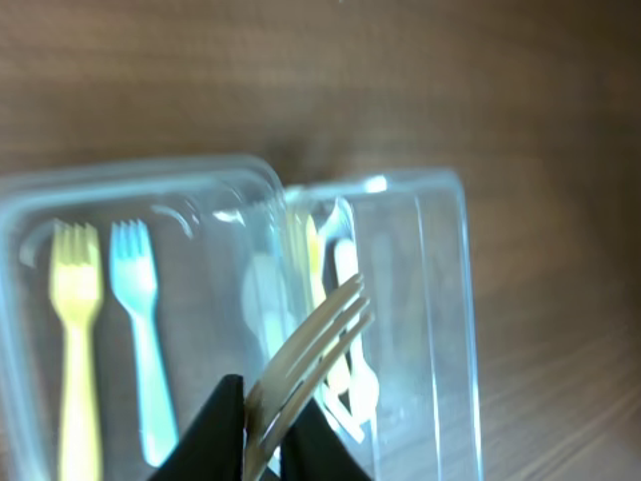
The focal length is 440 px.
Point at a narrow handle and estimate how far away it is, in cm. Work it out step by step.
Position in the image: (79, 429)
Edges: (62, 403), (95, 403)
Size in the image = 95 − 62 = 33 px
True size ≈ 1.9 cm
Depth = focal length × true size ÷ size in the image = 440 × 1.9 ÷ 33 = 25.3 cm
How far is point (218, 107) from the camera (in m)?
0.299
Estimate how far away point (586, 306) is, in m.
0.562
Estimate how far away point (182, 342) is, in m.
0.291
